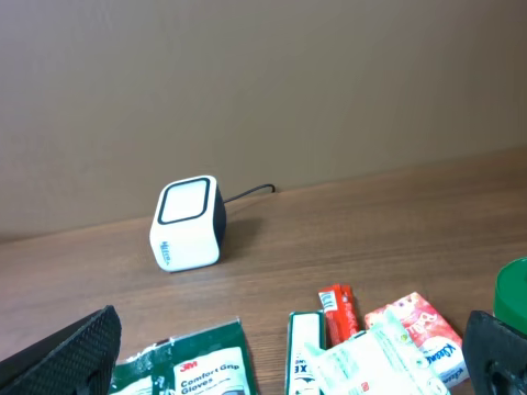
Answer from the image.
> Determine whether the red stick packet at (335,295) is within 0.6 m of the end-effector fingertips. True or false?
True.
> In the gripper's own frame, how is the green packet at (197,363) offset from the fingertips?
0.085 m left, 0.193 m down and 0.151 m forward.
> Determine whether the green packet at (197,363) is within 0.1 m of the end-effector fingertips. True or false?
False.
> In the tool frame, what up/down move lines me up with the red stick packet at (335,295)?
0.166 m down.
